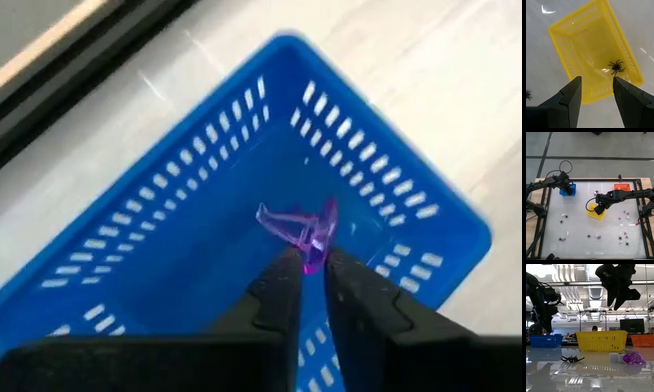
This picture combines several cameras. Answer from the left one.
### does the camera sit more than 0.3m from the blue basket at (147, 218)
no

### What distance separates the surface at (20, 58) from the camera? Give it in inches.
7.1in

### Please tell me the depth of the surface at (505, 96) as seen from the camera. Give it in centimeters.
19.0cm

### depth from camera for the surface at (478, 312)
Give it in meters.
0.178m

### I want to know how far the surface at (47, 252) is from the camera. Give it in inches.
4.9in

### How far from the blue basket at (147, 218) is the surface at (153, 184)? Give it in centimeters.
2.5cm

